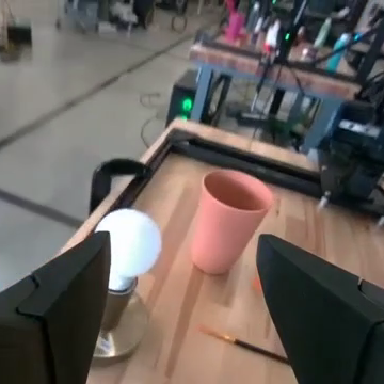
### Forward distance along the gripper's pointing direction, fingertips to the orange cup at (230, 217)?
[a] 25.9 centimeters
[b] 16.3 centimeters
[a] 25.9 centimeters

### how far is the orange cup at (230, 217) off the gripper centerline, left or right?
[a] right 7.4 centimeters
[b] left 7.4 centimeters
[a] right 7.4 centimeters

